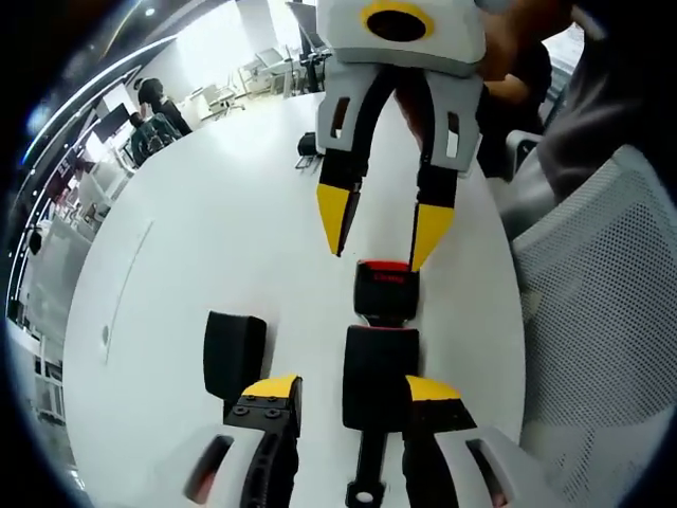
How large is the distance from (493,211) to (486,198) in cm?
2.0

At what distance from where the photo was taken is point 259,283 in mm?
208

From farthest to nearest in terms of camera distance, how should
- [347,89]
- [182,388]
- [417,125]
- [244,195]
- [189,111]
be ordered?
[189,111] > [244,195] > [182,388] > [417,125] > [347,89]

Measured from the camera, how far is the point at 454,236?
0.205 m

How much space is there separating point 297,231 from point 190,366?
7.38 inches

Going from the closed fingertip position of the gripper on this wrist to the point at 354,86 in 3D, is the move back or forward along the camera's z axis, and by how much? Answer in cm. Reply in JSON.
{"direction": "back", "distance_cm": 1.9}

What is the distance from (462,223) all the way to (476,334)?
0.375ft

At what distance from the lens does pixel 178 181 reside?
1.145ft

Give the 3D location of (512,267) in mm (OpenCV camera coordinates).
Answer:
(163, -3, 182)

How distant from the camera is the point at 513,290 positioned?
171mm

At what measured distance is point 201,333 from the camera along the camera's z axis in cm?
19.1

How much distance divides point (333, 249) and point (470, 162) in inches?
4.10

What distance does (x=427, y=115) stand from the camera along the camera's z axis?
0.339ft

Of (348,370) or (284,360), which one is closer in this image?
(348,370)

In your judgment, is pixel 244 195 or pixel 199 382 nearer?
pixel 199 382

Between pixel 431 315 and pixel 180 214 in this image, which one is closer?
pixel 431 315

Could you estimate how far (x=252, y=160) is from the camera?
12.44 inches

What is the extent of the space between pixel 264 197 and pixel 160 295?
198 mm

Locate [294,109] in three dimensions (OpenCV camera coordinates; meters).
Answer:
(-0.124, -0.364, 0.404)

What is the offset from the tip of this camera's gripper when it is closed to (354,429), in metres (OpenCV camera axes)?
(0.000, 0.051, 0.011)

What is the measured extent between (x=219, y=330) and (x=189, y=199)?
28.0 centimetres

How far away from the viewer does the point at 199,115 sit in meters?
2.367

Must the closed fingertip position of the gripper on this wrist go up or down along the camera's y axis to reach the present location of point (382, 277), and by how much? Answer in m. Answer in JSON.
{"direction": "up", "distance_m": 0.053}

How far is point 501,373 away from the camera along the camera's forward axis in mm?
142

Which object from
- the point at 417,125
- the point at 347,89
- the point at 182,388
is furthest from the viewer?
the point at 182,388

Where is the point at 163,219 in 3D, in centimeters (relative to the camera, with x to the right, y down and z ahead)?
(-33.5, -9.1, 29.5)

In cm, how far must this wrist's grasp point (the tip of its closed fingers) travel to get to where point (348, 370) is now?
2.3
